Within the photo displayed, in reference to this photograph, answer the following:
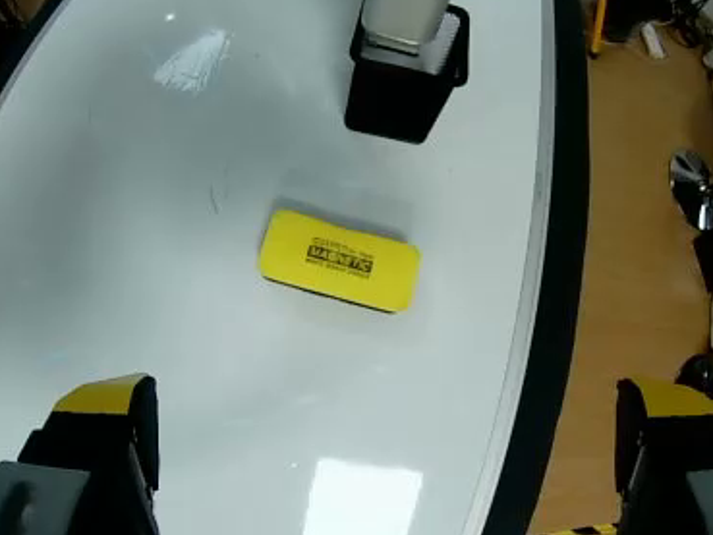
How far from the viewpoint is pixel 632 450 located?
64mm

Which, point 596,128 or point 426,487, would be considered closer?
point 426,487

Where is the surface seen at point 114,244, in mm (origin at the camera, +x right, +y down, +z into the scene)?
(-197, -12, 291)

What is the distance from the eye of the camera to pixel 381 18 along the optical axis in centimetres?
21.1

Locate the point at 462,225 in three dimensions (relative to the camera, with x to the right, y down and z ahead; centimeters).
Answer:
(8.7, -3.4, 32.4)

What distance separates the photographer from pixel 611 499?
3.459 ft

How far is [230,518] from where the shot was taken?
0.267 m

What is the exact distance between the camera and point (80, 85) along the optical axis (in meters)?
0.308

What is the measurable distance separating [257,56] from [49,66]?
248 mm

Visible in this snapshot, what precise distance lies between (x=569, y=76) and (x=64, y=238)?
53.0 cm

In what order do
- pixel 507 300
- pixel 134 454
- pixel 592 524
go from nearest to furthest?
pixel 134 454
pixel 507 300
pixel 592 524

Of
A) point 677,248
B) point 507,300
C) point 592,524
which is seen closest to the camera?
point 507,300

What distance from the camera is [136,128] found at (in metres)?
0.308

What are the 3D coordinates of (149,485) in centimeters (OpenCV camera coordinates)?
(-4.6, 5.0, 7.3)

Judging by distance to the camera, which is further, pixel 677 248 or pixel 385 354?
pixel 677 248

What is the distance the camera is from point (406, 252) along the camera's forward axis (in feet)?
0.936

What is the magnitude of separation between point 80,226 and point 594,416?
1392 millimetres

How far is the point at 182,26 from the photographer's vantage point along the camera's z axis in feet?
1.081

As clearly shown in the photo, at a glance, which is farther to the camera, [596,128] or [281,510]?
[596,128]

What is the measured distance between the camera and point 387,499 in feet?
0.925

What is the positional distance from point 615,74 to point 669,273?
89.4cm

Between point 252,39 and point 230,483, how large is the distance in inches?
15.15

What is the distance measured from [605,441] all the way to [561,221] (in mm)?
1176
